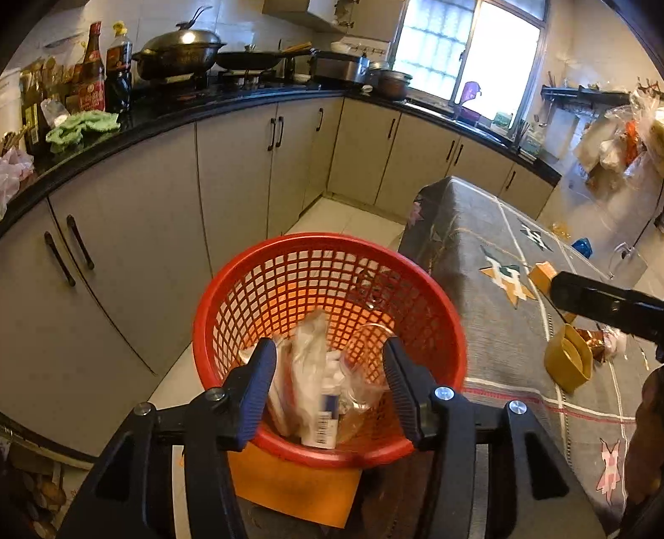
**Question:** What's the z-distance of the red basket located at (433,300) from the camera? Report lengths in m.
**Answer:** approximately 0.220 metres

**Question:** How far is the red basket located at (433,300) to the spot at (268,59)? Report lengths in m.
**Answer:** approximately 1.134 metres

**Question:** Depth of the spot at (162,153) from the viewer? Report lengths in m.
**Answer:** approximately 0.435 metres

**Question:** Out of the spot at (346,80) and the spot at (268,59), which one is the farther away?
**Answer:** the spot at (346,80)

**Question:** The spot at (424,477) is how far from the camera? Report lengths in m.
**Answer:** approximately 0.124 metres

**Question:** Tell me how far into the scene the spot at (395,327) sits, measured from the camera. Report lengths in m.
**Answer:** approximately 0.256 metres

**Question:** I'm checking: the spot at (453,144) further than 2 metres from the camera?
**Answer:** no

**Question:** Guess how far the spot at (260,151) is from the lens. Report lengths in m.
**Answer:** approximately 0.822 metres

